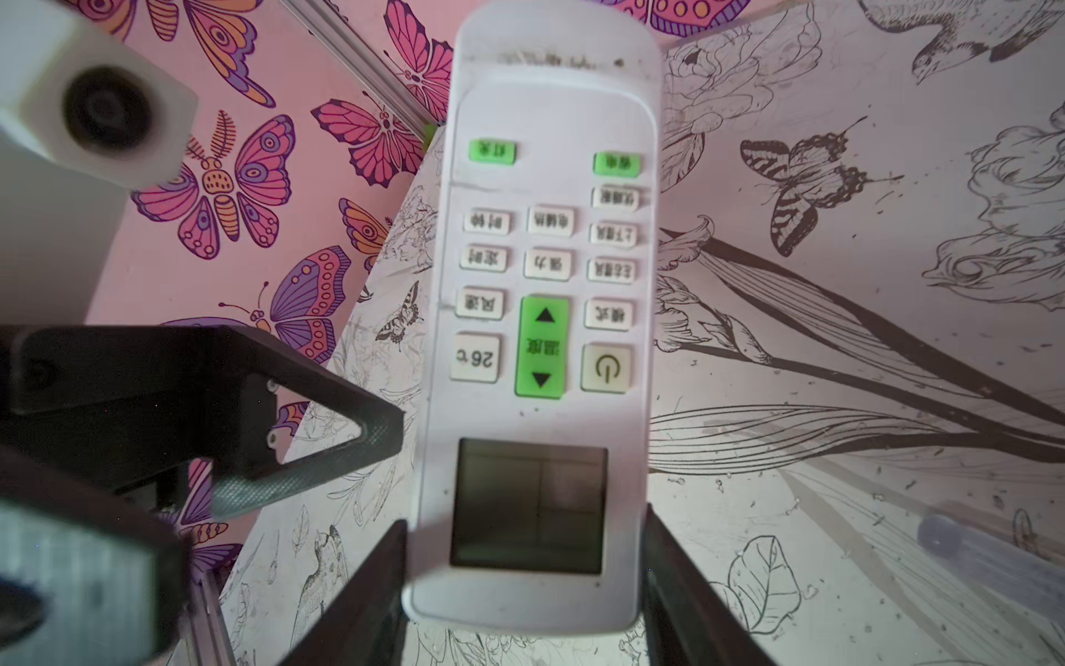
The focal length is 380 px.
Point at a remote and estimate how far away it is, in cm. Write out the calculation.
Location: (548, 288)
Edge pixels: (430, 309), (652, 324)
Apparent size = √((652 − 430)² + (324 − 309)²) = 223 px
Actual size ≈ 5.1 cm
Distance = focal length × actual size / apparent size = 380 × 5.1 / 223 = 8.7 cm
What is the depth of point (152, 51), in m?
0.427
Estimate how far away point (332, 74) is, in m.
0.563
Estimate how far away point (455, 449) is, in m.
0.084
